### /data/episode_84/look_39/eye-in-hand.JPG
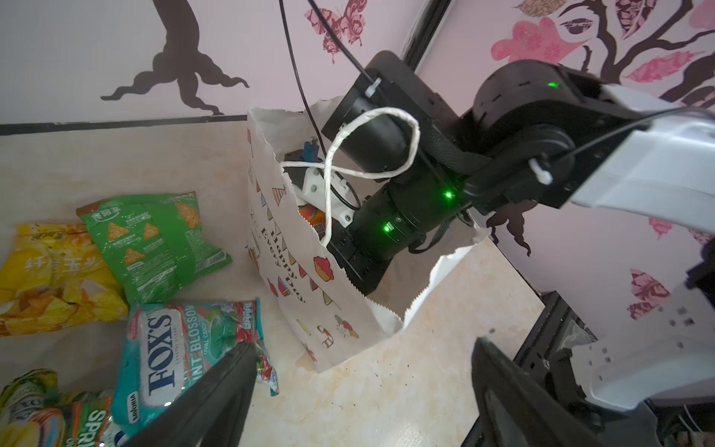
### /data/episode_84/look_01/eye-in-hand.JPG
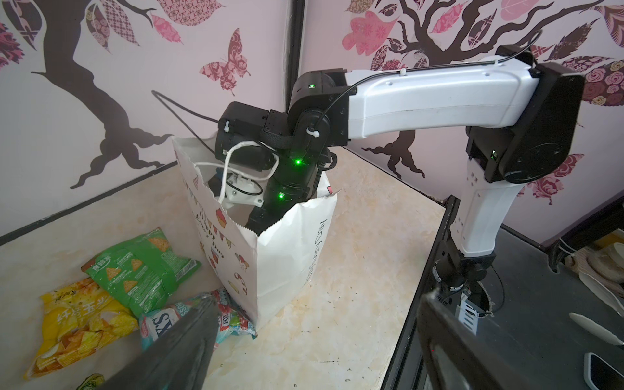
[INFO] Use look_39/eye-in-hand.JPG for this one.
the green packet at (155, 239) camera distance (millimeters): 321
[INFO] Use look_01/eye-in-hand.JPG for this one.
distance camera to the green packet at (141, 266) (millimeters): 390
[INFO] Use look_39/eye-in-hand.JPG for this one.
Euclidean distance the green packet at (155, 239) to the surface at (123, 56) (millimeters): 328
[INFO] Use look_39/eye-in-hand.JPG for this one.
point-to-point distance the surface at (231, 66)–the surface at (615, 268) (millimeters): 945
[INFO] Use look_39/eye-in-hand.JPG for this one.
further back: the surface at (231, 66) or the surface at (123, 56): surface at (231, 66)
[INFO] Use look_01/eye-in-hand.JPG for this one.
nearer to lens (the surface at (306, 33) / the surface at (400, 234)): surface at (400, 234)
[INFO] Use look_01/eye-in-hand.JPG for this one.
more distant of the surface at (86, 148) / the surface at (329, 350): surface at (86, 148)
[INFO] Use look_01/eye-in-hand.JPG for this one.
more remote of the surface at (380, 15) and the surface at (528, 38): surface at (380, 15)
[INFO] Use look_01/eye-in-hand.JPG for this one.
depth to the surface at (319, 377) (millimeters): 368
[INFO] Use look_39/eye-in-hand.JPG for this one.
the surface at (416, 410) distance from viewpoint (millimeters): 377
